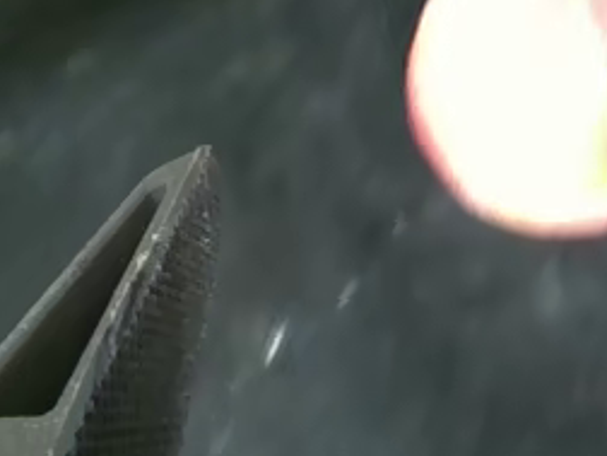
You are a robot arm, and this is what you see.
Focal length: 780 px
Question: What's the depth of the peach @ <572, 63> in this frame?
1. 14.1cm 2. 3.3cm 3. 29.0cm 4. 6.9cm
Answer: 1

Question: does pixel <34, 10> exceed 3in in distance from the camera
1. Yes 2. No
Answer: 1

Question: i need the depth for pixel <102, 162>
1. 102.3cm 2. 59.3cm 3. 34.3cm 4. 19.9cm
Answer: 4

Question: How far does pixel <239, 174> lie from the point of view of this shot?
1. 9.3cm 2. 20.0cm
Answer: 2

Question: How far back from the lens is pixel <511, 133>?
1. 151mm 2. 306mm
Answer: 1

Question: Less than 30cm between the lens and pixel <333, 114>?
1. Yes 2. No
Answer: 1

